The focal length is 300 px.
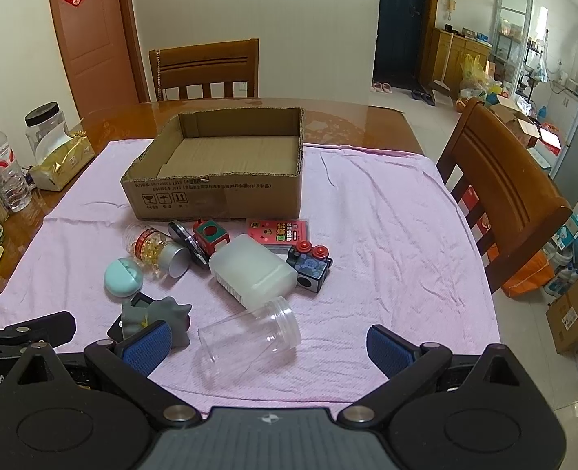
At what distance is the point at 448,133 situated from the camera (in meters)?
2.44

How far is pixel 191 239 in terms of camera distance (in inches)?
14.36

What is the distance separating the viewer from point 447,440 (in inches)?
1.66

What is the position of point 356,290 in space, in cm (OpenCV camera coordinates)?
(8.1, 6.6, 35.6)

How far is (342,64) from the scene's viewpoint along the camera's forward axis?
196.7 cm

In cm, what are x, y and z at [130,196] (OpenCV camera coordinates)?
(-22.8, -5.9, 39.7)

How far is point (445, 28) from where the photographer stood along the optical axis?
9.186 ft

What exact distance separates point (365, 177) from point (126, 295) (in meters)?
0.41

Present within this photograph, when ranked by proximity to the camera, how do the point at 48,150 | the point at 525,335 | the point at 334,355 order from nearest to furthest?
the point at 334,355, the point at 48,150, the point at 525,335

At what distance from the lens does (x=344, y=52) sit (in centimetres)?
189.3

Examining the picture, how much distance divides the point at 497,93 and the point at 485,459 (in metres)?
3.99

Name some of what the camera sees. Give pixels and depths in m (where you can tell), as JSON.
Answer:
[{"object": "black block toy", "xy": [309, 267], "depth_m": 0.345}, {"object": "white plastic bottle", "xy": [254, 273], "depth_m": 0.321}, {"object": "tissue box", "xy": [60, 163], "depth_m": 0.485}, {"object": "clear jar", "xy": [248, 342]}, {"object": "water bottle", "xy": [5, 171]}, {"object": "mint earbud case", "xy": [123, 278], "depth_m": 0.334}]

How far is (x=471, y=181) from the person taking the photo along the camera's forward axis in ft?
1.86

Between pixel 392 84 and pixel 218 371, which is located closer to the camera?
pixel 218 371

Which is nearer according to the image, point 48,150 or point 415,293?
point 415,293

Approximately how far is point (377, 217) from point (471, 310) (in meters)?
0.19

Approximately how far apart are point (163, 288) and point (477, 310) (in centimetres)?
40.1

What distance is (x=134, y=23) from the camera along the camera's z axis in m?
1.70
